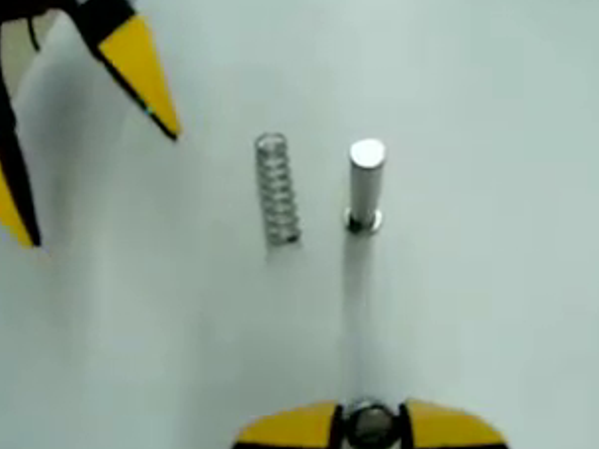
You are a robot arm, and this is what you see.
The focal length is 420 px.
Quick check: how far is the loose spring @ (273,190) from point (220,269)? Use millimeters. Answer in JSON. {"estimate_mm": 43}
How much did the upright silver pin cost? I can't tell its price from the photo.
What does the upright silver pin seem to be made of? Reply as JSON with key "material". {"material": "metal"}
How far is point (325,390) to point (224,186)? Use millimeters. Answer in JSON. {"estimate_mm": 104}
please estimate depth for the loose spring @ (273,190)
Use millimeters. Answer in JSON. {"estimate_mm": 189}
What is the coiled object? A metal spring
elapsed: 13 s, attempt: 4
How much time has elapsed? 13 seconds
